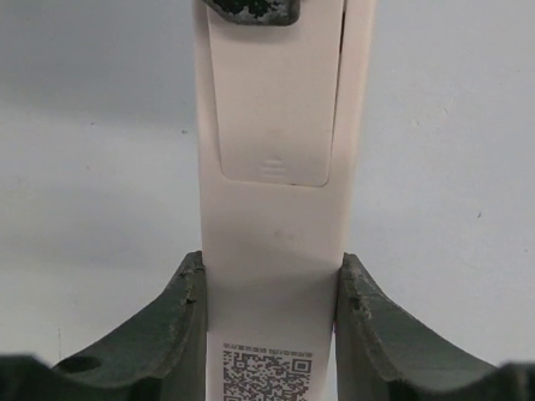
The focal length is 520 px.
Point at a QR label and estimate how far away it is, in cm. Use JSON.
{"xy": [266, 379], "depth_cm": 14.7}
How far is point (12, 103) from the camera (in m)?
0.27
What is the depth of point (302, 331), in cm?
13.8
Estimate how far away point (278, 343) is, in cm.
14.0
